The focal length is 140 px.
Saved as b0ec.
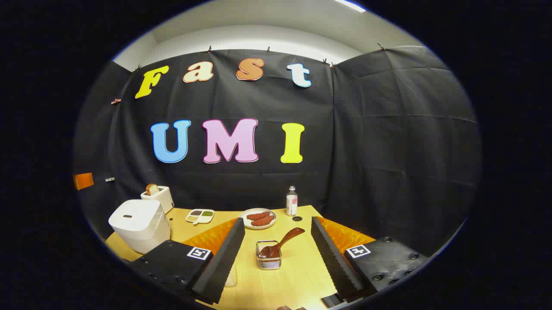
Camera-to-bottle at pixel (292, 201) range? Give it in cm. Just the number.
68.2

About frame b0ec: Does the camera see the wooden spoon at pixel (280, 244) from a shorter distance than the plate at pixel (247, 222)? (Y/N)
Y

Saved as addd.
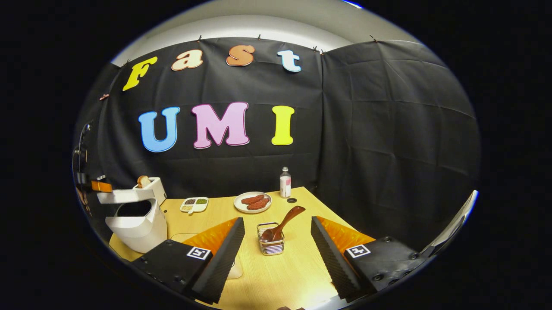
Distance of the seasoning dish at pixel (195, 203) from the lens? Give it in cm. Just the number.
61.4

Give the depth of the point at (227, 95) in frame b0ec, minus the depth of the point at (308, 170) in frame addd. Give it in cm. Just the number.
-28.8

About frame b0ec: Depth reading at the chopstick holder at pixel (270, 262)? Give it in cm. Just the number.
28.0

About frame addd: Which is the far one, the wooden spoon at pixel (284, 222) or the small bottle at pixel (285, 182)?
small bottle

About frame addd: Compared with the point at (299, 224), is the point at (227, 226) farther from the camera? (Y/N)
N

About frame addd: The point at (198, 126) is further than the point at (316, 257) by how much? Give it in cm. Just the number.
39.8

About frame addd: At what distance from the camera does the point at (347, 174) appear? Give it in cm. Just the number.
84.9

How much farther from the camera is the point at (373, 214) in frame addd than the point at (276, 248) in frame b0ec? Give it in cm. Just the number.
34.0

